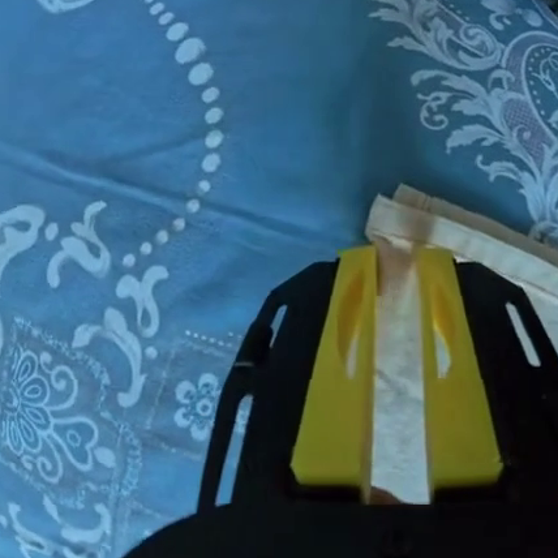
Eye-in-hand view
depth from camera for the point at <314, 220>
Close to 27.8 cm.
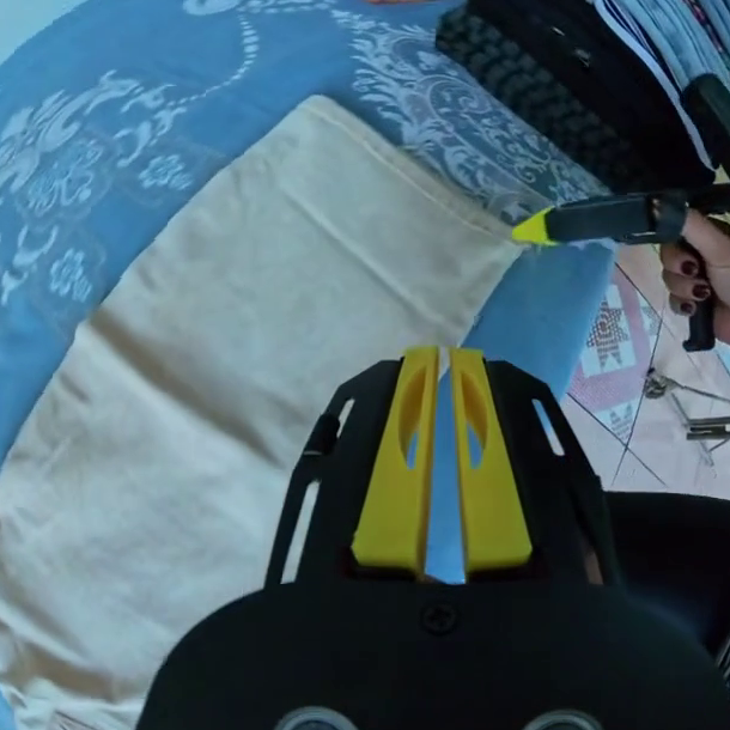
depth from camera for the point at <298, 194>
Close to 35.4 cm.
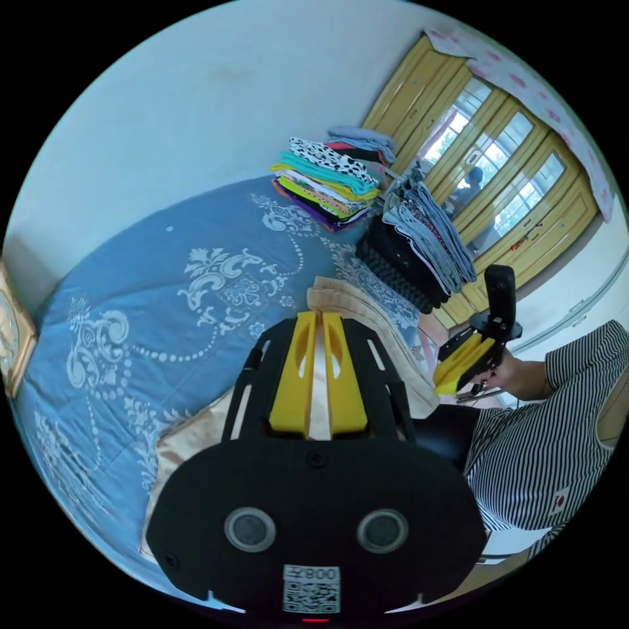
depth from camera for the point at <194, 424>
Close to 36.8 cm.
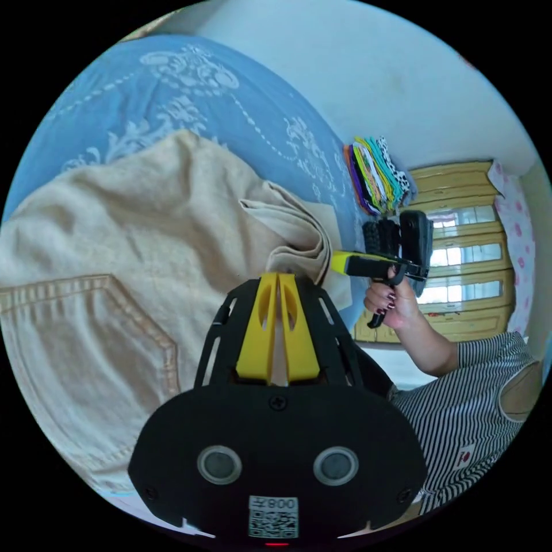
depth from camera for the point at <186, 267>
Close to 16.7 cm.
